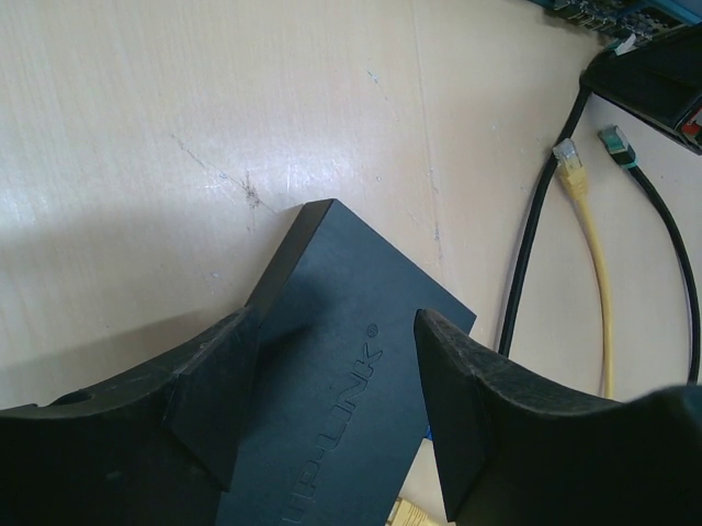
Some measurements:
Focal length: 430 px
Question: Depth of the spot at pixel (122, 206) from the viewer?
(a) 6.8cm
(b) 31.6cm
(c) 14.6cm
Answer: c

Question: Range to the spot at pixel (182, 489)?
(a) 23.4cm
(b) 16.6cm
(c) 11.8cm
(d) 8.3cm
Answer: d

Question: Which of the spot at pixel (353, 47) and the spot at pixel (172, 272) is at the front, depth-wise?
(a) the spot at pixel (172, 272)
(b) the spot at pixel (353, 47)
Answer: a

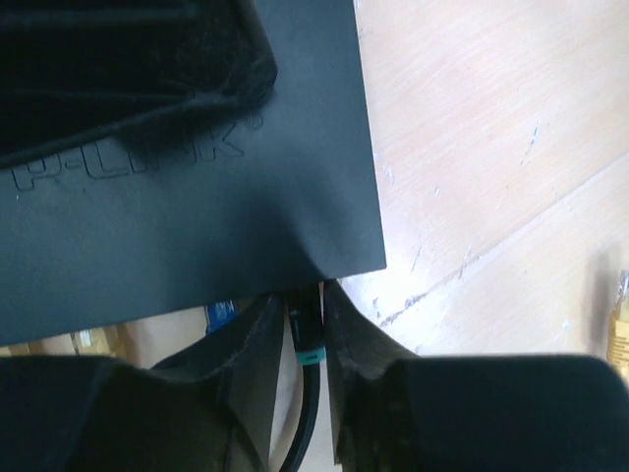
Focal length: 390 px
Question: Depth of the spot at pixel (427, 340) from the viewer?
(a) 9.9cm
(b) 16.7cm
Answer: b

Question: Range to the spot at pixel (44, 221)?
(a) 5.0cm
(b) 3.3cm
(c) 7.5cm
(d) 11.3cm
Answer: d

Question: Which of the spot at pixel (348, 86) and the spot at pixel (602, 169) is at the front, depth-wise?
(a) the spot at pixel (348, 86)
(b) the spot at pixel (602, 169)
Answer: a

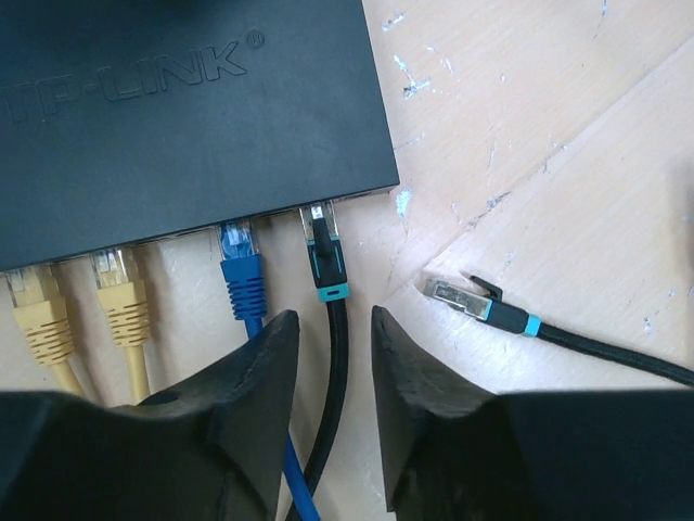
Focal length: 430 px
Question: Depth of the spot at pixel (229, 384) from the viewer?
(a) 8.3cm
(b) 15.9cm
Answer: a

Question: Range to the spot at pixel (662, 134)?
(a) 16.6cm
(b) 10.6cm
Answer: a

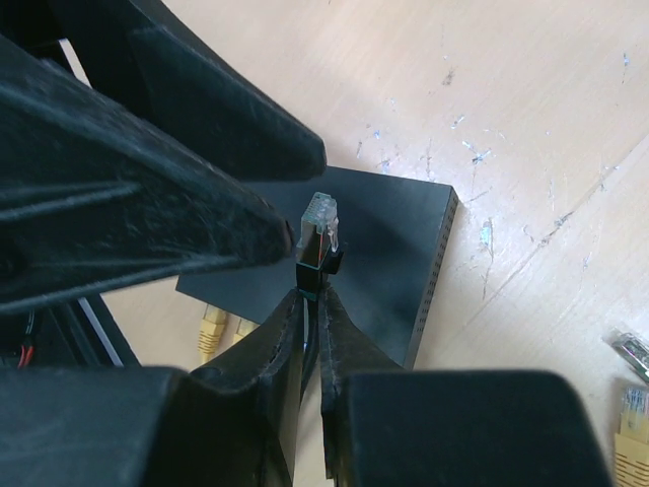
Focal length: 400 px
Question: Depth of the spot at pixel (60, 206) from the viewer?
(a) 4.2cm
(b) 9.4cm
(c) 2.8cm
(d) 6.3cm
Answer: b

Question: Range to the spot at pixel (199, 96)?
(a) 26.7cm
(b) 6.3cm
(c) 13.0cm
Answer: c

